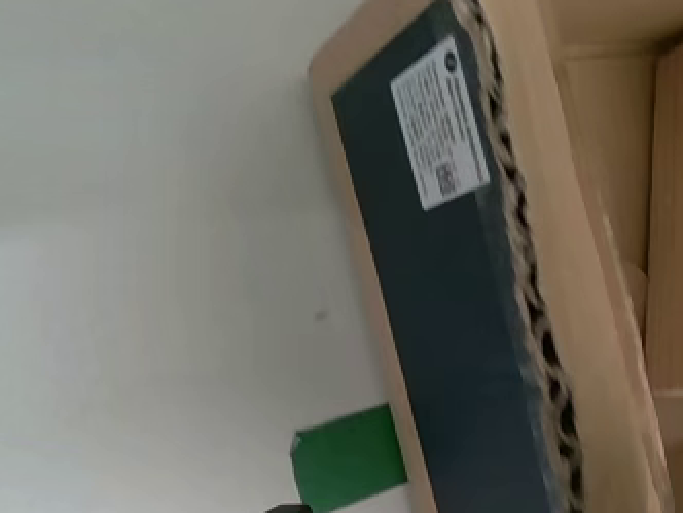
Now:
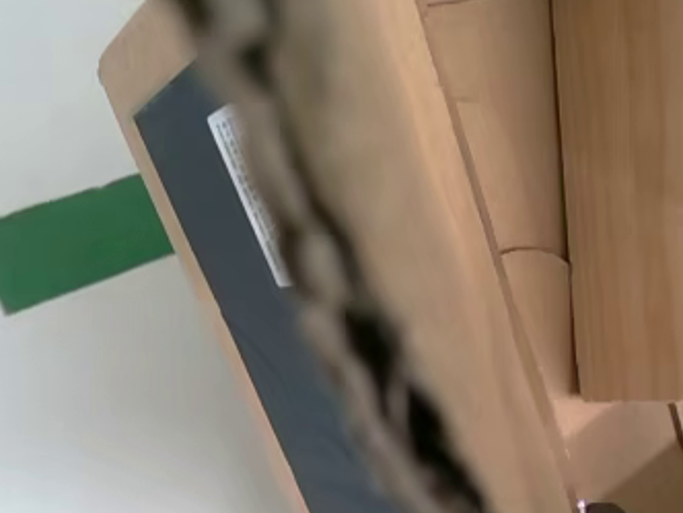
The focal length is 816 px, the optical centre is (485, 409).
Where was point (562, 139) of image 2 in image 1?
[653, 175]
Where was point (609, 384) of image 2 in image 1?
[671, 374]
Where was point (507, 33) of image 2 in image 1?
[617, 87]
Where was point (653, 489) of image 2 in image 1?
out of view
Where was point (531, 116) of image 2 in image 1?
[629, 154]
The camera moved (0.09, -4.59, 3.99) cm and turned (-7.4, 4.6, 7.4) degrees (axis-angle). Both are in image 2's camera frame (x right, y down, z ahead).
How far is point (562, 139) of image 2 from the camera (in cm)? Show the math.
In image 1: (653, 175)
Lens distortion: small
With the camera's turn undone = (653, 175) rotated by (7.4, -4.6, -7.4) degrees = (553, 43)
Shift in y = 43 − 139 = -96 px
Pixels from centre = 43 − 409 = -366 px
Depth = (focal length × move down − pixels from centre × move ahead) / shift = (816 × (-4.59) − (-366) × 3.99) / (-96) = (-3745.44 − (-1460.34)) / (-96) = -2285.1 / (-96) = 23.8 cm
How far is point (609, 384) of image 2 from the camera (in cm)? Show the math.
In image 1: (671, 374)
Lens distortion: small
With the camera's turn undone = (671, 374) rotated by (7.4, -4.6, -7.4) degrees = (593, 249)
Shift in y = 249 − 384 = -135 px
Pixels from centre = 249 − 409 = -160 px
Depth = (focal length × move down − pixels from centre × move ahead) / shift = (816 × (-4.59) − (-160) × 3.99) / (-135) = (-3745.44 − (-638.4)) / (-135) = -3107.04 / (-135) = 23.0 cm
